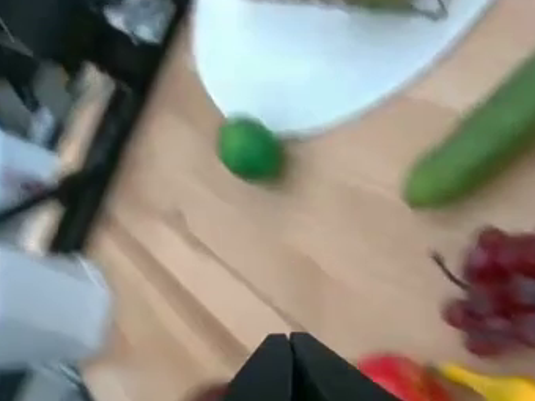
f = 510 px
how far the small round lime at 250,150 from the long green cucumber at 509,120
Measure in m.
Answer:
0.195 m
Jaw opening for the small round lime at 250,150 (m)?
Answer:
0.054 m
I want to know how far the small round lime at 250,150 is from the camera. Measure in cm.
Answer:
41.6 cm
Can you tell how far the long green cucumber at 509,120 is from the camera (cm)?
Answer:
28.1 cm
